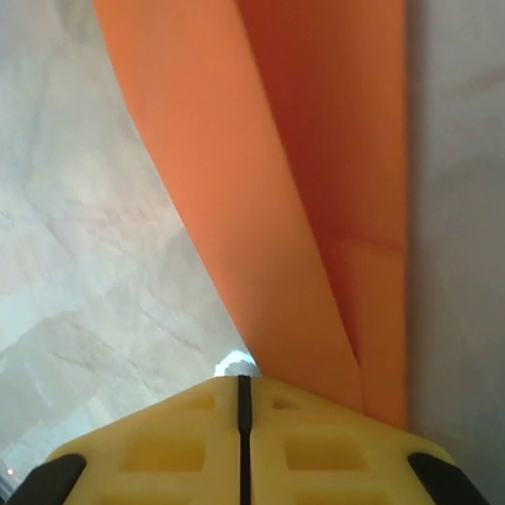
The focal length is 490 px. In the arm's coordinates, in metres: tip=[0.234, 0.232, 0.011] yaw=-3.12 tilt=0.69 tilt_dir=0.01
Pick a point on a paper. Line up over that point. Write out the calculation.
Paper: pixel (269, 107)
Going straight down, the gripper lands at: (258, 390)
Gap right in the image ~ 0.004 m
Gap up in the image ~ 0.057 m
Image right, in the arm's axes = (cos(yaw), sin(yaw)) = (cos(-3.12), sin(-3.12)) = (-1.000, -0.022)
Image up, in the arm's axes = (-sin(yaw), cos(yaw)) = (0.022, -1.000)
Move = gap right * image right + gap up * image up = 0.004 * (-1.000, -0.022) + 0.057 * (0.022, -1.000) = (-0.003, -0.057) m
Goal = tip + move = (0.234, 0.232) + (-0.003, -0.057) = (0.231, 0.175) m
Length of the move = sqrt((-0.003)**2 + (-0.057)**2) = 0.057 m
Lined up before moving (within 0.02 m)? 0.057 >= 0.02, so no
